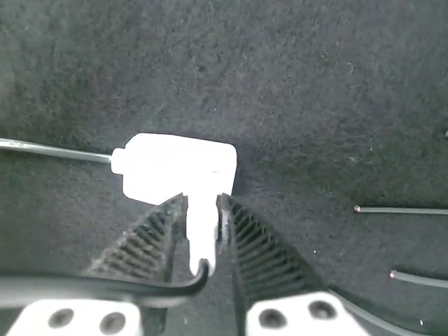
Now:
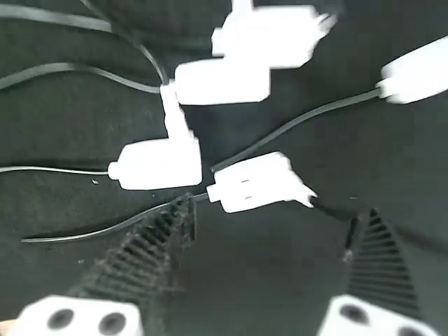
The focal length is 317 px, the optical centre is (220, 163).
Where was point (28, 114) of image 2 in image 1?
[431, 246]
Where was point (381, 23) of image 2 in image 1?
out of view
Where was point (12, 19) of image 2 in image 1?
out of view
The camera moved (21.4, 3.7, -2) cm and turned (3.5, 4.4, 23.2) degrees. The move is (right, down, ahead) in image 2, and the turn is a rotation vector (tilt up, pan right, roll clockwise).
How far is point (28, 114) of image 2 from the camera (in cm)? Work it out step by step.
In image 1: (431, 246)
Lens distortion: small
Without the rotation = (431, 246) rotated by (-3.5, -4.4, -23.2) degrees = (418, 180)
Parallax in x = 418 − 28 = 390 px
Pixels from centre = 418 − 220 = 198 px
Depth = (focal length × move right − pixels from centre × move ahead) / parallax = (317 × 21.4 − 198 × (-2)) / 390 = (6783.8 − (-396)) / 390 = 7179.8 / 390 = 18.4 cm
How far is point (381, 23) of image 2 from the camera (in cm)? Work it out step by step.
In image 1: out of view, so can't triangulate
Estimated depth ≈ 20.5 cm
